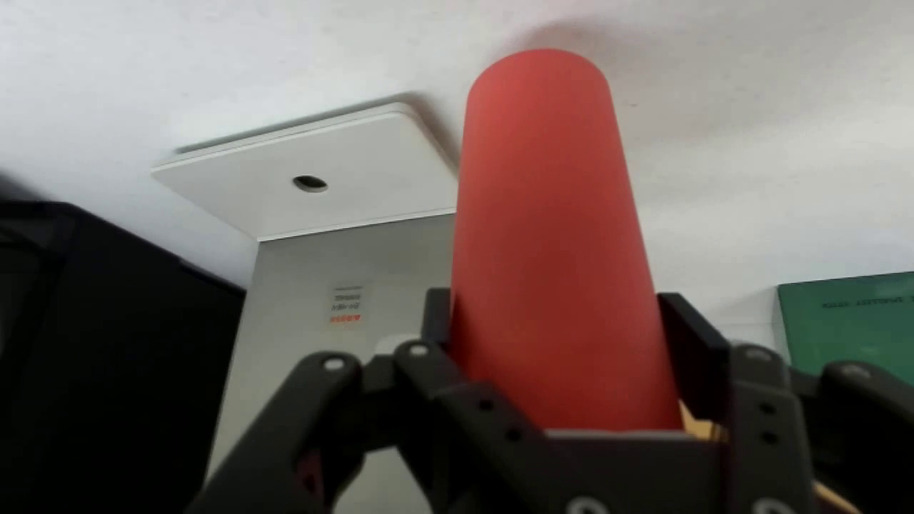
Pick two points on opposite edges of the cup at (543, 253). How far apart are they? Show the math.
Real size ≈ 6.1 cm
Endpoints: (452, 273), (641, 232)
Size in pixels = √((641 − 452)² + (273 − 232)²) = 193 px
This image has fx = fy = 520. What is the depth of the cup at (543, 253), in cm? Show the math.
Depth = focal length × real size ÷ size in pixels = 520 × 6.1 ÷ 193 = 16.4 cm
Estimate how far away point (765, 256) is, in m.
0.417
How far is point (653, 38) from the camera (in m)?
0.228
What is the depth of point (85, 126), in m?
0.312
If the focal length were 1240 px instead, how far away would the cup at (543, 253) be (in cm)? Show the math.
Depth = focal length × real size ÷ size in pixels = 1240 × 6.1 ÷ 193 = 39.2 cm
